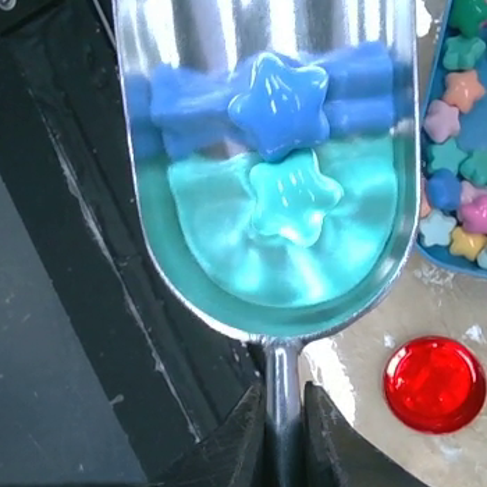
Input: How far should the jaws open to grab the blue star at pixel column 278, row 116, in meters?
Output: 0.019 m
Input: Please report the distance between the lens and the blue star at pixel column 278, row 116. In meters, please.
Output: 0.109 m
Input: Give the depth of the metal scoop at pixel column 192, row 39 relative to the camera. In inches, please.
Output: 4.3 in
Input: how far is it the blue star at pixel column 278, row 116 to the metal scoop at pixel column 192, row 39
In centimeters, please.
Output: 2.4 cm
